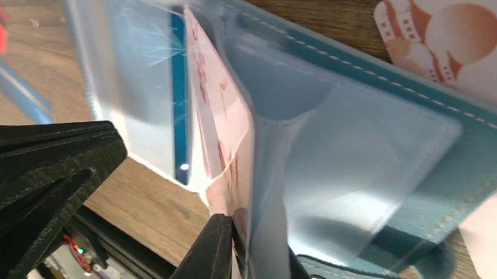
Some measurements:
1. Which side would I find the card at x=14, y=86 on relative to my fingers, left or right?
left
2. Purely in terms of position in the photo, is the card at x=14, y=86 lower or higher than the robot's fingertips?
higher
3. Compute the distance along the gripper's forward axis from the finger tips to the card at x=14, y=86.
about 172 mm
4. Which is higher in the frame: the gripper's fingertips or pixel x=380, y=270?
the gripper's fingertips
